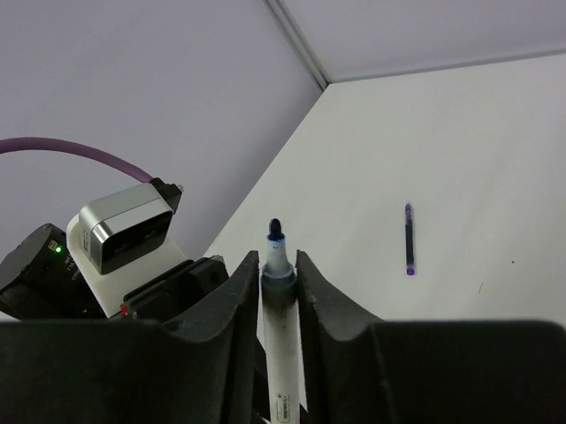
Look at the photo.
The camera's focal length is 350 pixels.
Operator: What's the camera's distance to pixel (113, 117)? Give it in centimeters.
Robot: 64 cm from the camera.
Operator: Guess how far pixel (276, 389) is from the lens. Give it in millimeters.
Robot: 150 mm, roughly.
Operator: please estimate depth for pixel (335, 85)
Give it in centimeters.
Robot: Roughly 86 cm from the viewpoint.
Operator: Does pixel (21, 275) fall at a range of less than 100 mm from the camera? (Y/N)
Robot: N
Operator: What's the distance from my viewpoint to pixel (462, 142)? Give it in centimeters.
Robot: I'd estimate 52 cm.
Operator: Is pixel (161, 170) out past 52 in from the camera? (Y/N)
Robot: N
